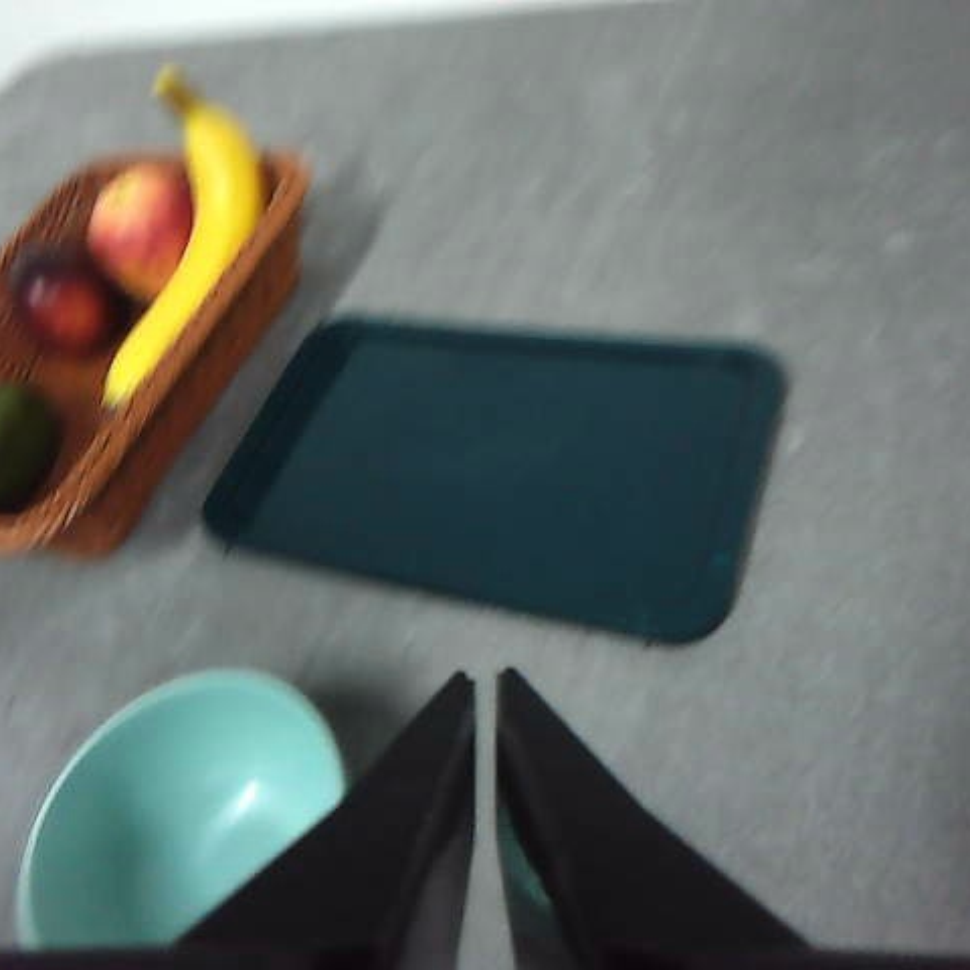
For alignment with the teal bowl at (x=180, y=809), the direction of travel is left.
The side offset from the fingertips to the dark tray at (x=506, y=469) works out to 12mm to the right.
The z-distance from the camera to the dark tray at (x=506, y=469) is 437mm.
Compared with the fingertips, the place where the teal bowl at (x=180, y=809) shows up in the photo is lower.
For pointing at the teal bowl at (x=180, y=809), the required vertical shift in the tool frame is down.
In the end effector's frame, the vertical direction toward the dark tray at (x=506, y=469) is down.
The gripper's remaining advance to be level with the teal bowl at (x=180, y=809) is 185mm.
